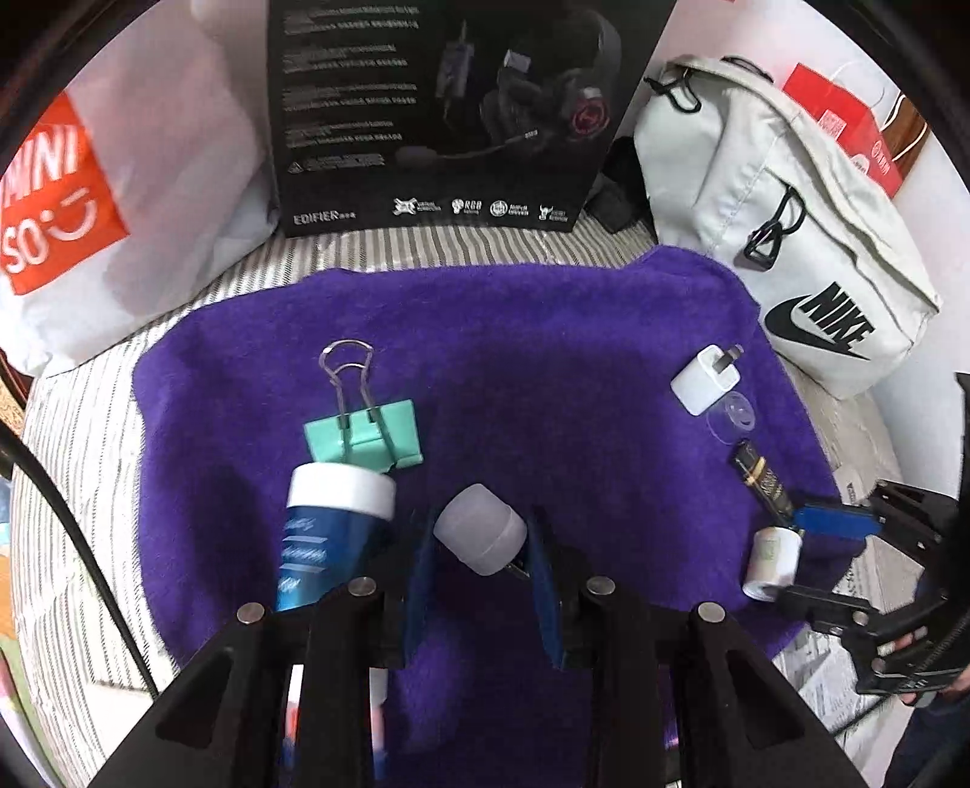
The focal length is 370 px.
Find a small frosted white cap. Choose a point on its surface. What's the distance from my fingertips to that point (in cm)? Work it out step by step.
Where the fingertips would meet: at (478, 518), depth ≈ 13.1 cm
Small frosted white cap: at (476, 526), depth ≈ 10.8 cm
Forward = object depth - fingertip depth = 10.8 - 13.1 = -2.3 cm
Right of the fingertips ≈ -0.1 cm
Down from the fingertips ≈ -0.4 cm
Total distance = sqrt(forward^2 + right^2 + down^2) = sqrt((-2.3)^2 + (-0.1)^2 + (-0.4)^2) = 2.3 cm
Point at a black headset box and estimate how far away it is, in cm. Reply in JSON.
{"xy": [419, 110], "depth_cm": 14.7}
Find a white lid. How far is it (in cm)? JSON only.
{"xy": [331, 485], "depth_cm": 10.5}
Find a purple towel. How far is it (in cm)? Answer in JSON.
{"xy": [537, 376], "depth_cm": 17.9}
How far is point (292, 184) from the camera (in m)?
0.17
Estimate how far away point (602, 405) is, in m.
0.18
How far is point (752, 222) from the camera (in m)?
0.17
